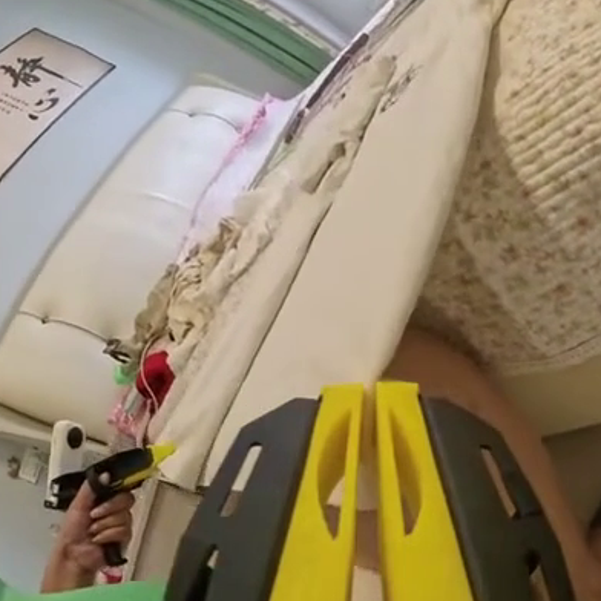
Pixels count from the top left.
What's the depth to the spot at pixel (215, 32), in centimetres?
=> Around 311.1 cm
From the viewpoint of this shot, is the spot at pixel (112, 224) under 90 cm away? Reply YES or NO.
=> NO
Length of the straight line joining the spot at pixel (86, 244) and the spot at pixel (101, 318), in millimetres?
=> Around 414 mm
